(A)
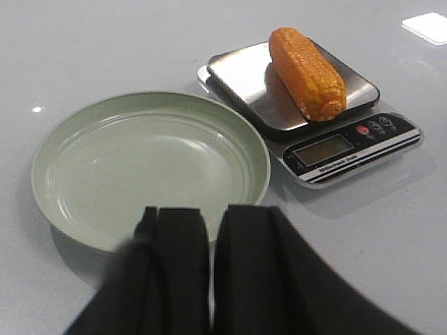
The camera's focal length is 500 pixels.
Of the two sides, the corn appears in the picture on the right.
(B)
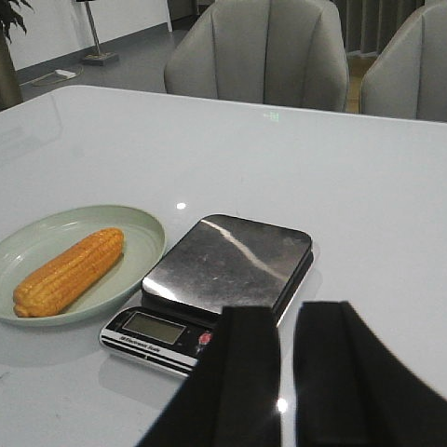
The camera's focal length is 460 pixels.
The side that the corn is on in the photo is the left.
